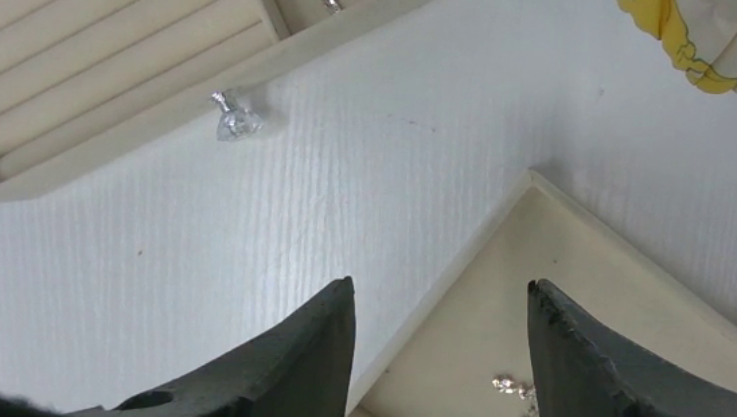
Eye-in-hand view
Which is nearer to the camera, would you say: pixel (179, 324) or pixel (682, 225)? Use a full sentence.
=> Looking at pixel (179, 324) and pixel (682, 225), the camera sits closer to pixel (682, 225).
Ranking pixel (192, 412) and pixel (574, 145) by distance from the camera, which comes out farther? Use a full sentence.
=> Of pixel (192, 412) and pixel (574, 145), the one sitting further away is pixel (574, 145).
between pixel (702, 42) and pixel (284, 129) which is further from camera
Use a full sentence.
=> Comparing how far pixel (702, 42) and pixel (284, 129) are from the camera, the farther is pixel (284, 129).
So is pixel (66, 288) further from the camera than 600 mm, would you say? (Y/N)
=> N.
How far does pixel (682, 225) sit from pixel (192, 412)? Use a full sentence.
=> Measured point to point, pixel (192, 412) and pixel (682, 225) are 211 mm apart.
